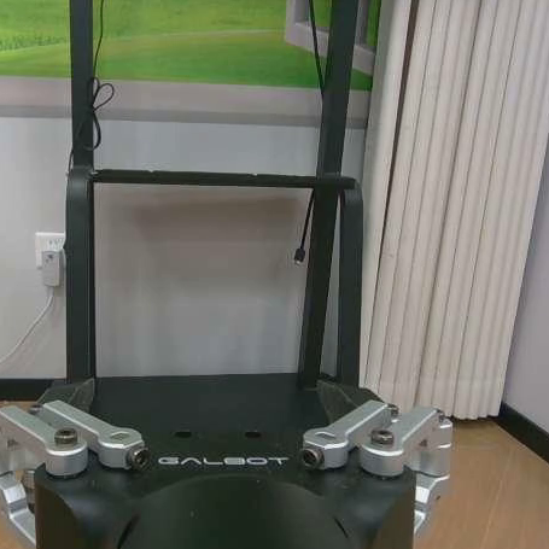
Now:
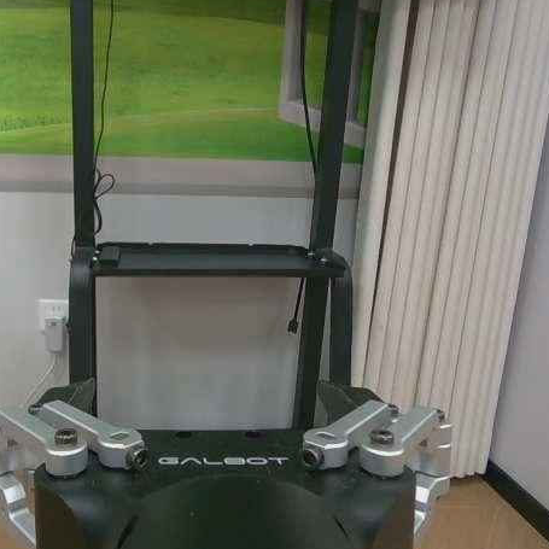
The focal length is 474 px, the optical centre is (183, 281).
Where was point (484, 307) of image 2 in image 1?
[499, 237]
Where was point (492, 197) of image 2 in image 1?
[509, 118]
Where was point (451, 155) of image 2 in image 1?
[466, 72]
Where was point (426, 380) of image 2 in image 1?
[438, 316]
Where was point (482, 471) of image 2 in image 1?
[495, 413]
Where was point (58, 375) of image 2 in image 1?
[55, 314]
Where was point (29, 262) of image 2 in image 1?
[25, 192]
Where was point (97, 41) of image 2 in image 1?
out of view
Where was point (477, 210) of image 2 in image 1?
[492, 132]
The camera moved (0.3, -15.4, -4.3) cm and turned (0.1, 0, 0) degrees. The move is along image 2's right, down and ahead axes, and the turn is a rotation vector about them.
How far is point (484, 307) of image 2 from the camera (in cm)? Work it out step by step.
Same point in image 1: (499, 237)
Lens distortion: small
With the camera's turn undone = (499, 237) rotated by (-0.1, 0, 0) degrees = (499, 238)
Disparity in y = 238 − 307 = -69 px
Pixels from centre = 238 − 281 = -43 px
Depth = (focal length × move down − pixels from centre × move ahead) / disparity = (474 × (-15.4) − (-43) × (-4.3)) / (-69) = (-7299.6 − 184.9) / (-69) = -7484.5 / (-69) = 108.5 cm
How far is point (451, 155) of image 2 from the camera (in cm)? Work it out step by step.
Same point in image 1: (466, 72)
Lens distortion: small
With the camera's turn undone = (466, 72) rotated by (-0.1, 0, 0) degrees = (466, 73)
Disparity in y = 73 − 155 = -82 px
Pixels from centre = 73 − 281 = -208 px
Depth = (focal length × move down − pixels from centre × move ahead) / disparity = (474 × (-15.4) − (-208) × (-4.3)) / (-82) = (-7299.6 − 894.4) / (-82) = -8194 / (-82) = 99.9 cm
